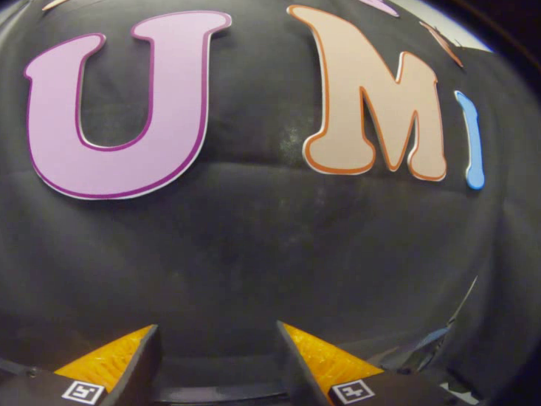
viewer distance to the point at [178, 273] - 25.8 centimeters.
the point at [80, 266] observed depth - 22.0 centimeters.
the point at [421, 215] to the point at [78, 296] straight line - 53.9 centimeters.
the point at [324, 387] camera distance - 7.1 centimeters.
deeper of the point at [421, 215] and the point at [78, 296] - The point at [421, 215].
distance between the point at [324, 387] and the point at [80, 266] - 30.0 centimeters.
